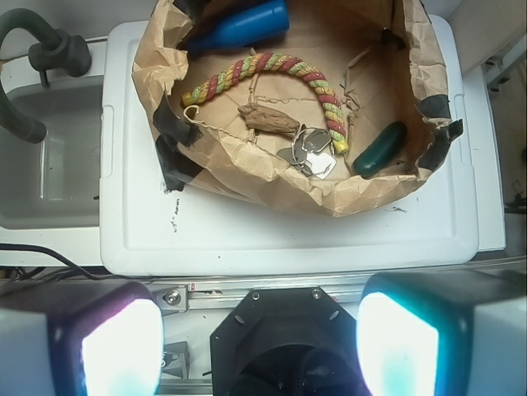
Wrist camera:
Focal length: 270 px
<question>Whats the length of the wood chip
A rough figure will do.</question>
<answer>7 centimetres</answer>
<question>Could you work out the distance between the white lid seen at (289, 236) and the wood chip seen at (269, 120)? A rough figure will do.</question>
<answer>12 centimetres</answer>
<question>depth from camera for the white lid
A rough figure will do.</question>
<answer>29 centimetres</answer>
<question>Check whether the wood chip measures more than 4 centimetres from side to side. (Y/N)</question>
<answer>N</answer>
